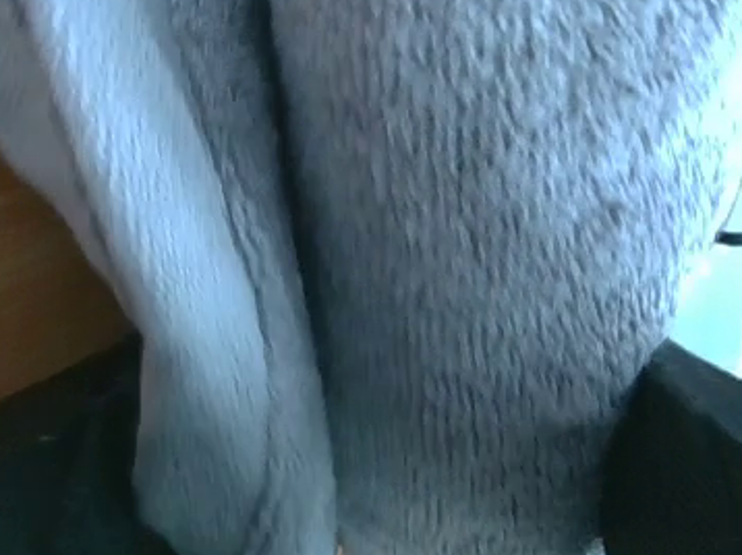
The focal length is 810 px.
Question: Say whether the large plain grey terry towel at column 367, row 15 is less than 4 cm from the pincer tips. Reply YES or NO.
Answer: NO

